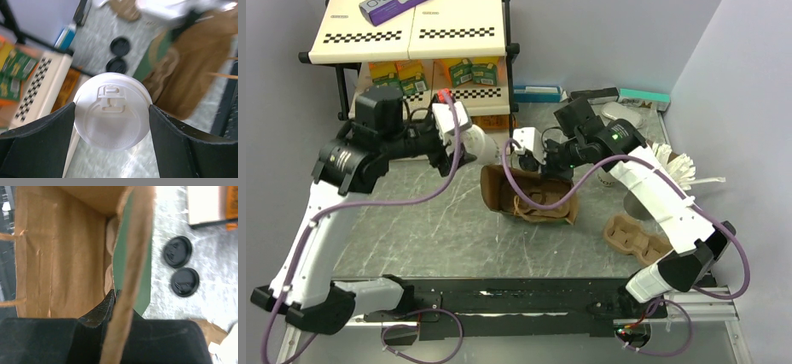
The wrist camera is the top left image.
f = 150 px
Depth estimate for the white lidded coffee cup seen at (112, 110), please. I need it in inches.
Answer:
5.7 in
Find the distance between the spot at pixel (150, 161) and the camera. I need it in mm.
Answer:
476 mm
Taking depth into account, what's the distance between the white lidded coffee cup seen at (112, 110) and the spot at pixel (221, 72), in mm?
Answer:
495 mm
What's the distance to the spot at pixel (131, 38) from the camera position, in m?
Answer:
0.625 m
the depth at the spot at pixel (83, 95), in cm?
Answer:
14.0 cm
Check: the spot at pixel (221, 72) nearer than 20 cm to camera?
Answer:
no
